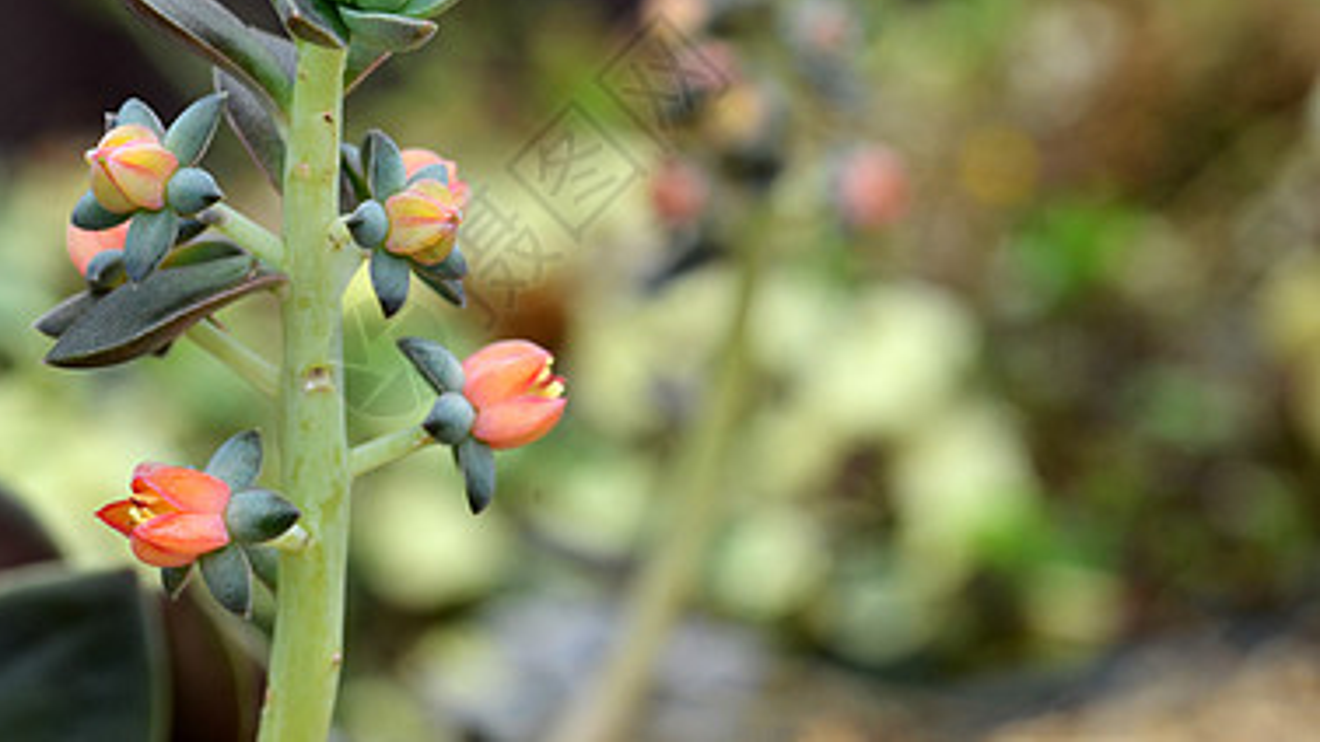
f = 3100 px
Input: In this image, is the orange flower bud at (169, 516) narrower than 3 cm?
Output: Yes.
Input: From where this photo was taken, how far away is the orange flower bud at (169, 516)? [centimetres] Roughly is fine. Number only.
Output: 39
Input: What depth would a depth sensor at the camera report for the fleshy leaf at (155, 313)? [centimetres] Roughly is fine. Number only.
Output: 39
